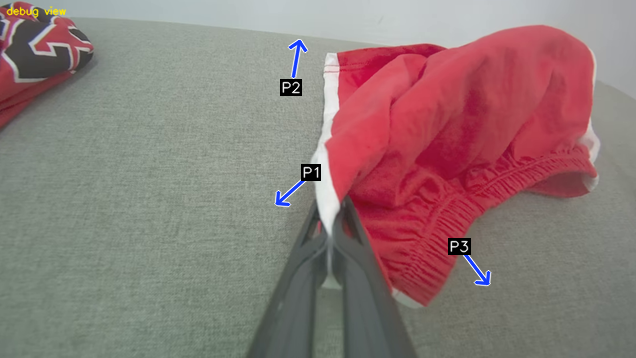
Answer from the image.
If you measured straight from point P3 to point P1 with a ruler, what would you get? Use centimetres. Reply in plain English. Around 13 cm, point to point.
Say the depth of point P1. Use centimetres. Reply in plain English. 16 cm.
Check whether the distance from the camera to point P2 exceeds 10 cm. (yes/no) Yes
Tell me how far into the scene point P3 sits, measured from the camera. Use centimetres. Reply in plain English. The camera is 15 cm from point P3.
